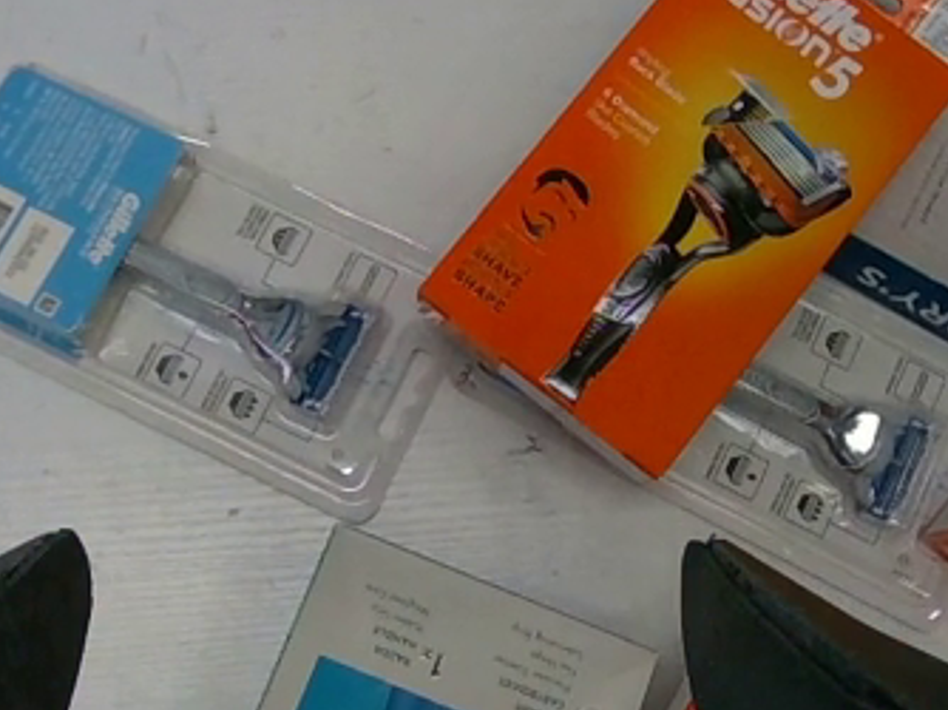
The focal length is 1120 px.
1. How much more forward travel do the fingers need to be level with the orange pack at (648, 245)?
7.7 inches
2. Measure the sideways offset of the orange pack at (648, 245) from the jaws.
right 2.9 inches
